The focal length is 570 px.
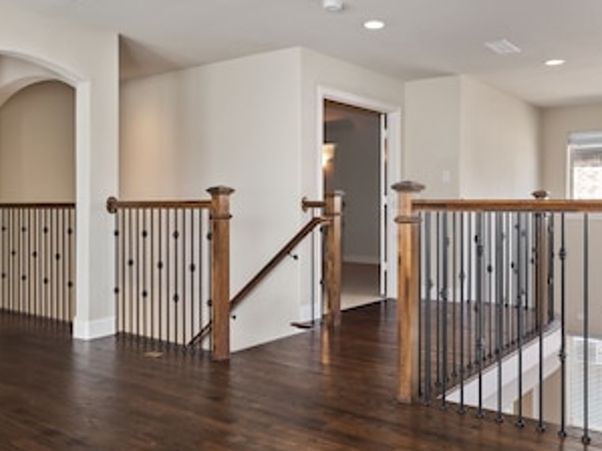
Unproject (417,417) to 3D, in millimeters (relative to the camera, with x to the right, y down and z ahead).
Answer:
(598, 959, 2809)

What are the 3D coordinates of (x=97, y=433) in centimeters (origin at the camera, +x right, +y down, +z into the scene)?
(-90, 96, 288)

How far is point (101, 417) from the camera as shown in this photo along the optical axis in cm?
309

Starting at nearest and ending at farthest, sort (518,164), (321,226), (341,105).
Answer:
(321,226) → (341,105) → (518,164)

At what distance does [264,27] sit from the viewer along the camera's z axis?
4.58m

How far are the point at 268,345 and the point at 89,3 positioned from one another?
8.99 ft

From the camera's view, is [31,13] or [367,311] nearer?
[31,13]

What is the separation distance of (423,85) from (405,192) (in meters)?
3.51

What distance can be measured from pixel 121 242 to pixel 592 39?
4.31m

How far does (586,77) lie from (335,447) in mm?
4966

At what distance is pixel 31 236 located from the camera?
624cm

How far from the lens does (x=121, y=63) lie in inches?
238

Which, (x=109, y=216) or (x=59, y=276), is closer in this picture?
(x=109, y=216)

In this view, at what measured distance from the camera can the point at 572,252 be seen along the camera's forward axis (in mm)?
6994

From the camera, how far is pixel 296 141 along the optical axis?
5.15 meters

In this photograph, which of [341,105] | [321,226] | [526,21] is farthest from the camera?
[341,105]

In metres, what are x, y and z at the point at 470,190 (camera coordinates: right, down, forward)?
(1.88, -0.39, 6.02)

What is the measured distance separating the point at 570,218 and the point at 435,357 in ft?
12.9

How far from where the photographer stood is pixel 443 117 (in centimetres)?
600

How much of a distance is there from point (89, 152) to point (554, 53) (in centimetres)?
405

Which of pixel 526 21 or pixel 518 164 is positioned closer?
pixel 526 21

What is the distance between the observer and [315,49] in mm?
5174

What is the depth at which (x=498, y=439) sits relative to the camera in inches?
97.7
